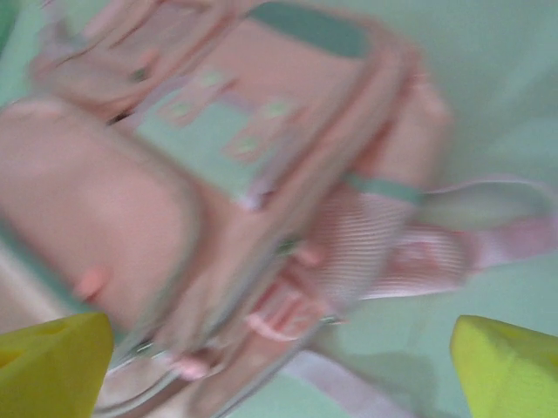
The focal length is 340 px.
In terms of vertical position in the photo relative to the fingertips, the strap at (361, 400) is further down.
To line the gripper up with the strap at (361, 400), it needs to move 0.059 m right.
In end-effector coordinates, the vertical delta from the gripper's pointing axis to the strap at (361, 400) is 0.162 m down.
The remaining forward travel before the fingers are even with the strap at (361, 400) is 0.090 m.
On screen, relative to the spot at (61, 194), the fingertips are lower.
